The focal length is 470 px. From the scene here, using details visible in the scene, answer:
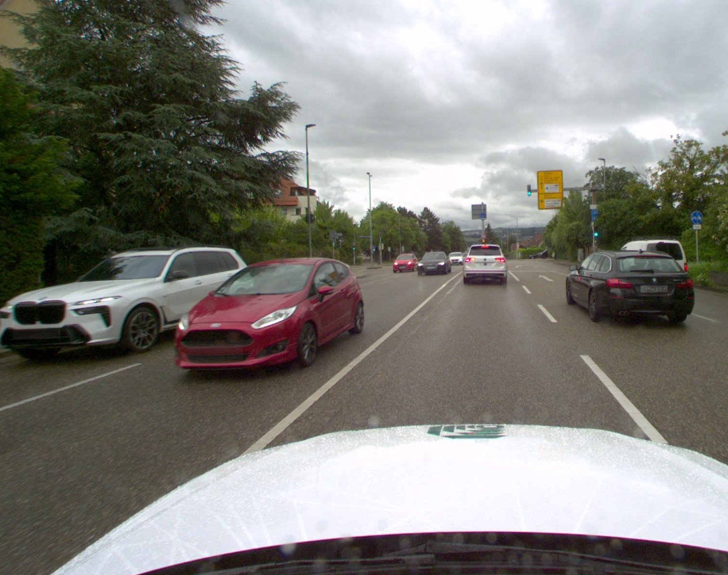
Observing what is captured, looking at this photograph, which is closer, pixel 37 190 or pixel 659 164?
pixel 37 190

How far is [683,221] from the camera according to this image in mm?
26827

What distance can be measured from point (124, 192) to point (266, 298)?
18244mm

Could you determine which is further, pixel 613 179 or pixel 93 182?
pixel 613 179

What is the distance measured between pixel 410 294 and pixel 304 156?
1218 cm

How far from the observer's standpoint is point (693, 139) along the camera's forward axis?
29066 mm

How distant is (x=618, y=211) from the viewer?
30472 mm

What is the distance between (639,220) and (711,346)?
28.4 m

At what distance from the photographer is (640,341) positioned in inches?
270

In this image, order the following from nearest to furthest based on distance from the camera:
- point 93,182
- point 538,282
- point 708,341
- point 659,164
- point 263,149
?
point 708,341 < point 538,282 < point 93,182 < point 263,149 < point 659,164

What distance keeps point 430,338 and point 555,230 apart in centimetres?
5540

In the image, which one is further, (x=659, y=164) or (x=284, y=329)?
(x=659, y=164)

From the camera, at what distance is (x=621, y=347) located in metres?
6.55

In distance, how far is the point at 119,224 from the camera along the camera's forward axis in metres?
20.2

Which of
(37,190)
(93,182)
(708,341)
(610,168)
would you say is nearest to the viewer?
(708,341)

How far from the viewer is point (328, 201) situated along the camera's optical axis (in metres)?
66.8

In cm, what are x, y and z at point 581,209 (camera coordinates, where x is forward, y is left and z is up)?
(3794, -1928, 670)

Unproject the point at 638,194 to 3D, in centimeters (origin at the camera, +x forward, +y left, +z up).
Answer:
(3097, -2037, 665)

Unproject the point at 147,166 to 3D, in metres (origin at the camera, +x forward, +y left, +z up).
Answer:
(18.49, 7.47, 4.36)

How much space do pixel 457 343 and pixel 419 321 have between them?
7.96ft

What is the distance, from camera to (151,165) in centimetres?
1854

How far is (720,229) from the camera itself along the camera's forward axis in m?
15.4

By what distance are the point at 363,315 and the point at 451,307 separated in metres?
3.43
